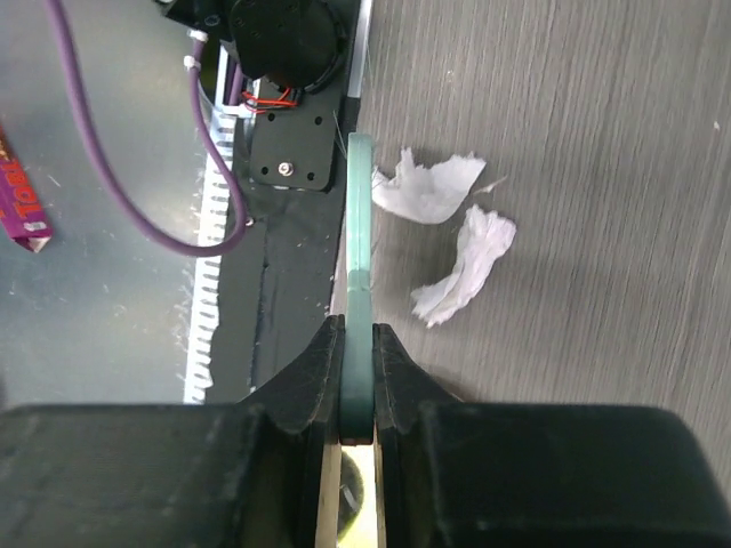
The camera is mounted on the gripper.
**Question:** Determine the distance from the spot at pixel (x=211, y=164) to the brush seen at (x=361, y=217). Use m.
**Answer:** 0.246 m

**Question:** Determine the distance from the spot at pixel (x=645, y=284) to the spot at pixel (x=682, y=122). Use m.
**Answer:** 0.094 m

**Question:** Determine the distance from the spot at pixel (x=375, y=195) to the spot at pixel (x=496, y=338). Use m.
**Answer:** 0.128 m

